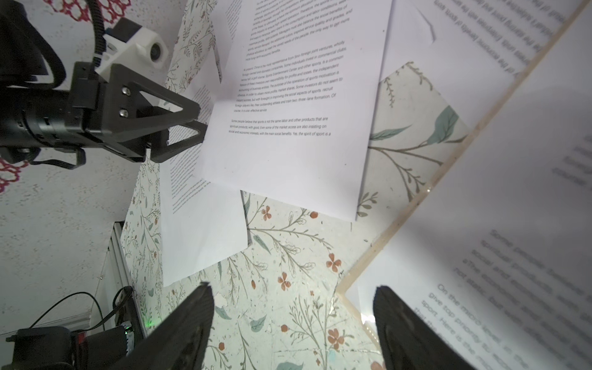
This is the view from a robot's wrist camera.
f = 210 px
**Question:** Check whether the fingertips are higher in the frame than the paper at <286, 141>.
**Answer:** no

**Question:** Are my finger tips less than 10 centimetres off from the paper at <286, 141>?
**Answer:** no

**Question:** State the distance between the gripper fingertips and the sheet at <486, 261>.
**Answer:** 4.0 inches

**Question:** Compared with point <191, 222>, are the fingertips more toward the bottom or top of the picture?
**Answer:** bottom

